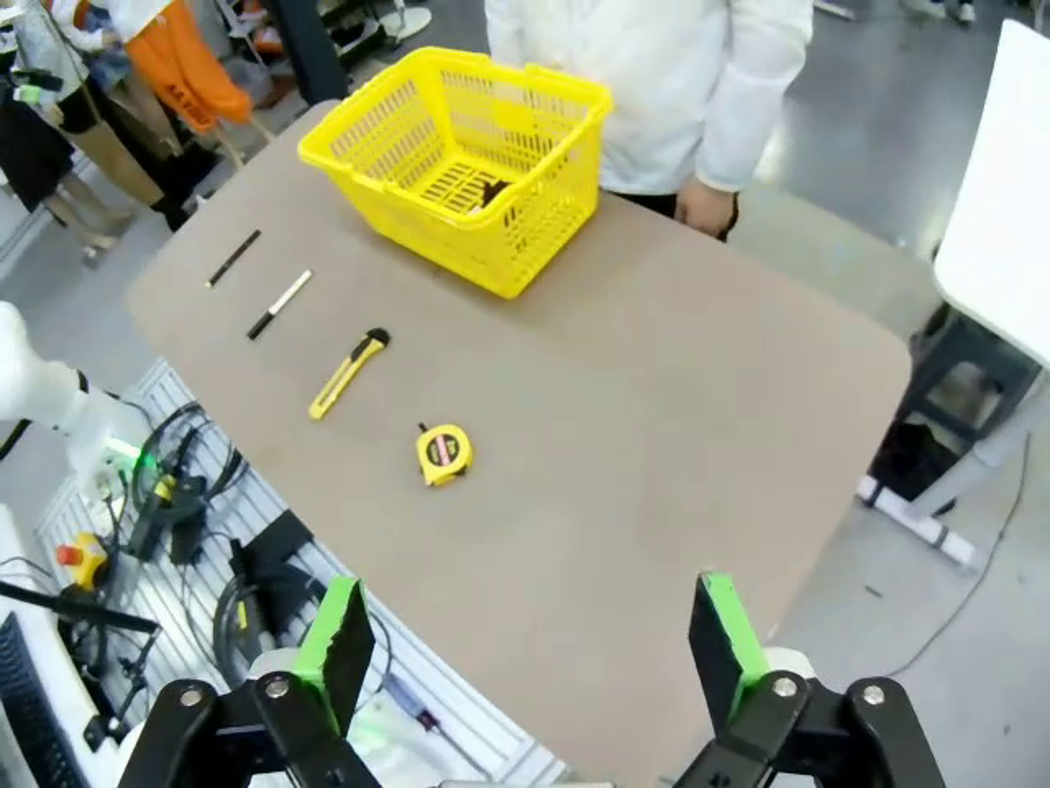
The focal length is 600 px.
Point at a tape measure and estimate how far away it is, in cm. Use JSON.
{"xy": [443, 447], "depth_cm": 64.8}
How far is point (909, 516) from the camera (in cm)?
131.6
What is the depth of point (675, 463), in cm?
60.9
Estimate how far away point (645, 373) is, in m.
0.663
